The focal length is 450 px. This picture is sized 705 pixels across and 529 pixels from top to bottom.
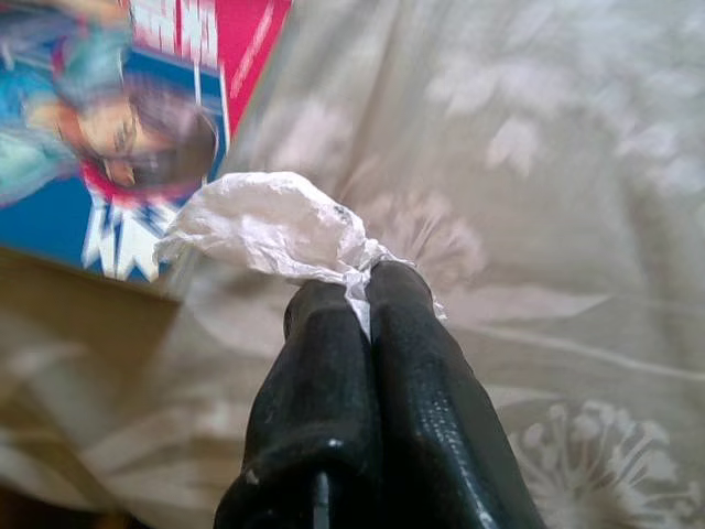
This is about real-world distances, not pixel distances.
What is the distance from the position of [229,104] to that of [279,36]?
0.135 feet

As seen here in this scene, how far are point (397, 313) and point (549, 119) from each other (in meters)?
0.157

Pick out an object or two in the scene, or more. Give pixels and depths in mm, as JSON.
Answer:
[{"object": "crumpled tissue", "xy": [270, 225], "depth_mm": 107}]

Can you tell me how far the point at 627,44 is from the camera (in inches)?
7.89

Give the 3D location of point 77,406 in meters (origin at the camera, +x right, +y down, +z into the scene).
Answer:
(-0.094, 0.049, 0.153)

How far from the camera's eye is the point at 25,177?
0.466 feet

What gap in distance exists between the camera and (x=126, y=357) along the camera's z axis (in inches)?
5.87

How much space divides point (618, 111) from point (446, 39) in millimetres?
82

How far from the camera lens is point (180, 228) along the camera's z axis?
0.128m

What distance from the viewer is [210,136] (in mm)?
157

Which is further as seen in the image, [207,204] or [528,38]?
[528,38]

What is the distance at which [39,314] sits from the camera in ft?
0.474

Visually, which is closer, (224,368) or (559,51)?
(224,368)

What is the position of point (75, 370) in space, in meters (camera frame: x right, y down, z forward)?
(-0.092, 0.036, 0.149)

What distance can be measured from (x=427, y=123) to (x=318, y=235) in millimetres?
103

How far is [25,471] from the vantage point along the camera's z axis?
0.164 m

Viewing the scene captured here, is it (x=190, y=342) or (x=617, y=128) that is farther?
(x=617, y=128)

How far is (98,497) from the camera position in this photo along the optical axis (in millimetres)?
166
